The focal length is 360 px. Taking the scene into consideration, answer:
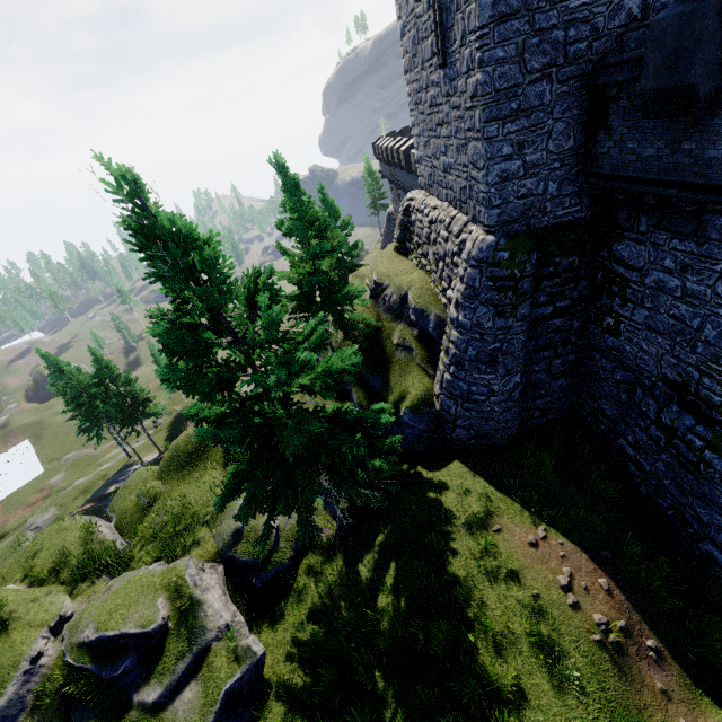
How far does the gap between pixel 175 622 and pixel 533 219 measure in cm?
1625

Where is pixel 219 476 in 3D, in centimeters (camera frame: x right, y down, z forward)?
(-669, 547, 1706)

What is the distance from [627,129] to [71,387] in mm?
40954

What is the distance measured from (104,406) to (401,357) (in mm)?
31932

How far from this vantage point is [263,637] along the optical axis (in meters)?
11.3

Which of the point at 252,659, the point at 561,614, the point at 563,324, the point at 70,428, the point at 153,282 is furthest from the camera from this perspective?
the point at 70,428

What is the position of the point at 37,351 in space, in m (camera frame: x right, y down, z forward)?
(-31.08, -0.92, 34.72)

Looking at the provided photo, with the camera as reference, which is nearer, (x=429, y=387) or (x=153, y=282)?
(x=153, y=282)

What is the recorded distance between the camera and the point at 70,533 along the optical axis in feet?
51.5

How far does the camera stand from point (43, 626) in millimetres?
11461

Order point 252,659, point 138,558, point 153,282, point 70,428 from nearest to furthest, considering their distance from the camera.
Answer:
point 153,282 → point 252,659 → point 138,558 → point 70,428

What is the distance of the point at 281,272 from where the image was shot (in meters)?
16.5

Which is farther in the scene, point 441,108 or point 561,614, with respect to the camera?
point 441,108

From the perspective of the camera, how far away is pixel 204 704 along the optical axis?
9094 millimetres

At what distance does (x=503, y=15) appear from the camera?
29.0 feet

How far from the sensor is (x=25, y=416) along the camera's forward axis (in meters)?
68.6

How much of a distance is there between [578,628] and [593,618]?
47 centimetres

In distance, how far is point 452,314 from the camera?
1334 cm

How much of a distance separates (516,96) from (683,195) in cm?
487

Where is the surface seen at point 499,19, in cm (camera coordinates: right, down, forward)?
(340, -840, 888)

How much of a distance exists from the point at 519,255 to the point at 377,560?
35.5 feet

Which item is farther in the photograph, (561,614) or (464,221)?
(464,221)

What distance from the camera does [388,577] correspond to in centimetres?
1124
